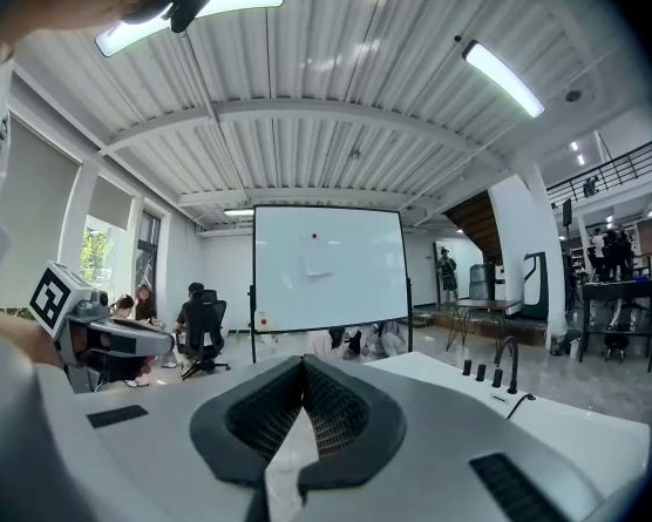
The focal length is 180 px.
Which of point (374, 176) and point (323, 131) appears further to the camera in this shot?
point (374, 176)

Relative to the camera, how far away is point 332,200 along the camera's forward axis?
3.460 m

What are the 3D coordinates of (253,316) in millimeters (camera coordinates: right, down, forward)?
(-462, 358, 1056)

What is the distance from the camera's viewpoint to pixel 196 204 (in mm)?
2705

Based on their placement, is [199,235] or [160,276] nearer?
[160,276]

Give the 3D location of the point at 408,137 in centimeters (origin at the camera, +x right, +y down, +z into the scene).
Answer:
(112.6, -162.2, 202.3)

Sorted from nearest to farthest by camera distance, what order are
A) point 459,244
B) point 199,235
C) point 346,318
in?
point 346,318, point 199,235, point 459,244

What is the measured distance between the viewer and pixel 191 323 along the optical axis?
1423 millimetres

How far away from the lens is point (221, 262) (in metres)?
3.824

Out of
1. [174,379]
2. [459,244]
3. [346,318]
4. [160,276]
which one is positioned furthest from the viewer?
[459,244]

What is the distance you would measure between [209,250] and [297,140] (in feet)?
10.987

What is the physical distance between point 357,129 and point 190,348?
307.5cm

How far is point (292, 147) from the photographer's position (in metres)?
2.111

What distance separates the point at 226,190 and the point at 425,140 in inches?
128.47

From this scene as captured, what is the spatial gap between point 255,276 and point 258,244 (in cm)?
21.9

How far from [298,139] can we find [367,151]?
3.248ft

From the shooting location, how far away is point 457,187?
3.150m

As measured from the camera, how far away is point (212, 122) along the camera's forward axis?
125.9cm

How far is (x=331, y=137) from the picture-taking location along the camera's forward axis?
79.49 inches

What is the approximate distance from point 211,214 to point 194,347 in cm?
318.7

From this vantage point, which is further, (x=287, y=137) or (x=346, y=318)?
(x=287, y=137)

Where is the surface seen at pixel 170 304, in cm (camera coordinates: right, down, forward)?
(-282.5, 79.1, 248.7)

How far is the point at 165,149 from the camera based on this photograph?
153.0 cm
